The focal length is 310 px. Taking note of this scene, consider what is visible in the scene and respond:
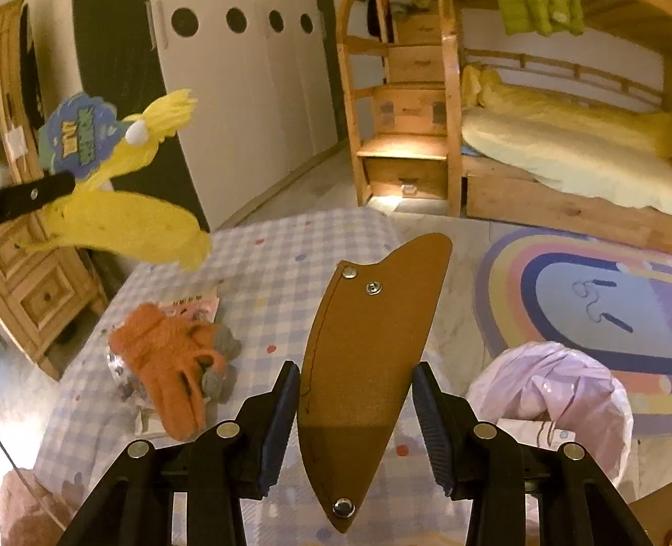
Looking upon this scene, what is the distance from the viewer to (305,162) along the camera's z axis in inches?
83.00

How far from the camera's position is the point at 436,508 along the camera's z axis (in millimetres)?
150

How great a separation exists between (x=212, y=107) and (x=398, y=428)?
5.078 feet

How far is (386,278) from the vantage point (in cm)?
14.9

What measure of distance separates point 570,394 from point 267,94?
1.92m

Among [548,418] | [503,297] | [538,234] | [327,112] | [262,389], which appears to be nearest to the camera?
[262,389]

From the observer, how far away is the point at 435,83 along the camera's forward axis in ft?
4.91

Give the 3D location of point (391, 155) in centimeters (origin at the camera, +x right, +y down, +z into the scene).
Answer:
(23.8, -51.8, 129.0)

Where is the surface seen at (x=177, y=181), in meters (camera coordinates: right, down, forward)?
(-0.694, -0.407, 1.200)

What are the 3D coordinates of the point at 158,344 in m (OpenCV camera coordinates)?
(-0.169, 0.065, 0.256)

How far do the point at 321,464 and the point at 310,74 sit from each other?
7.830 ft

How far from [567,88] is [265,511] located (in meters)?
2.86

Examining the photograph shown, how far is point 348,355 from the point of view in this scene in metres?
0.13

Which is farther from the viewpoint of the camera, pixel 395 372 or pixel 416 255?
pixel 416 255

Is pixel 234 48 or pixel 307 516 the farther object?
pixel 234 48

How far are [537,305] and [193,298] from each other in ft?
2.97

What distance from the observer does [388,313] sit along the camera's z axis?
0.448ft

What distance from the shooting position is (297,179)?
2029 millimetres

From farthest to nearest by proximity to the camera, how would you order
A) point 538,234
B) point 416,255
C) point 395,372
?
1. point 538,234
2. point 416,255
3. point 395,372

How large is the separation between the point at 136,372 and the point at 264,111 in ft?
5.75

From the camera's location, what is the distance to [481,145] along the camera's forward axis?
3.453 ft

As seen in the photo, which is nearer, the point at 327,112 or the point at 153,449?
the point at 153,449

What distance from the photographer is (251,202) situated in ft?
5.53
